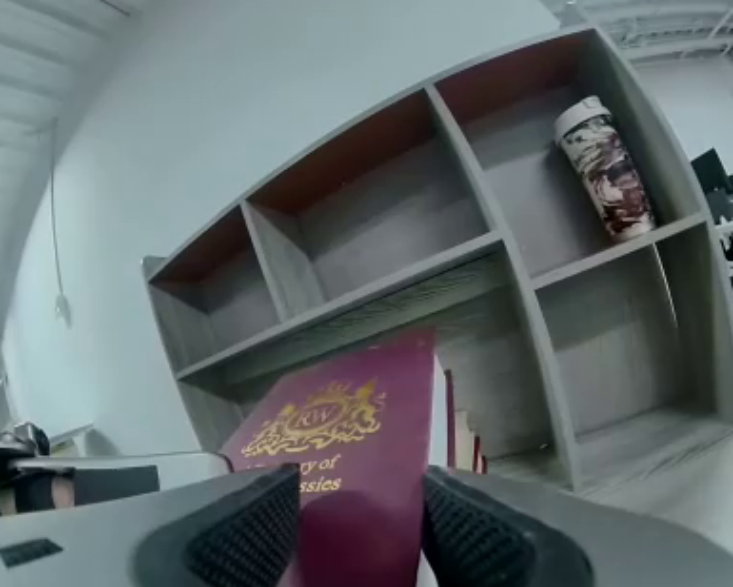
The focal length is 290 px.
(1) Find a book and give the pixel.
Solution: x=339, y=454
(2) How far off is the spot at x=452, y=182 from whoever took this picture (millimetres)?
Solution: 443 mm
